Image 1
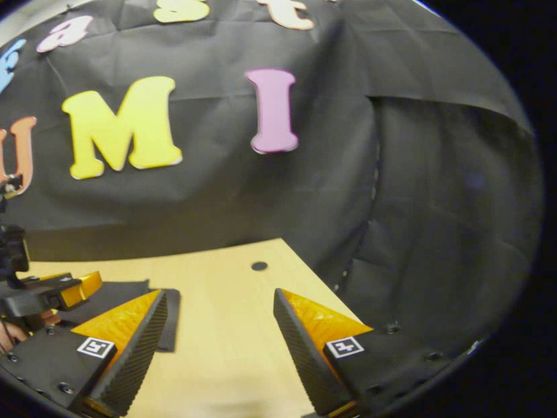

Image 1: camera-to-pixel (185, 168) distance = 583 mm
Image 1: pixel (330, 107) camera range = 724 mm
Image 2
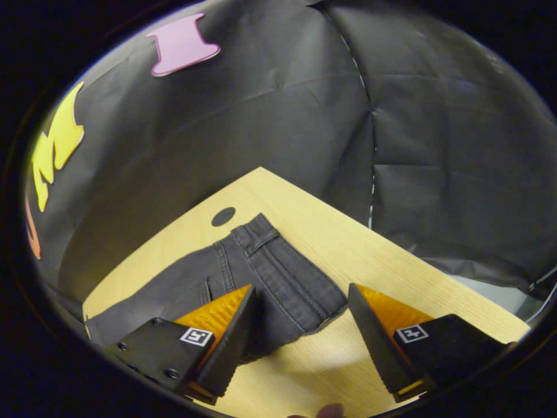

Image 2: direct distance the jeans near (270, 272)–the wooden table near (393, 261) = 110 mm
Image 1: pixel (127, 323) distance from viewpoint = 77 mm
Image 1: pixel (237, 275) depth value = 610 mm
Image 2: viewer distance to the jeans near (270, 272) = 164 mm
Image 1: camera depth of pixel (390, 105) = 685 mm
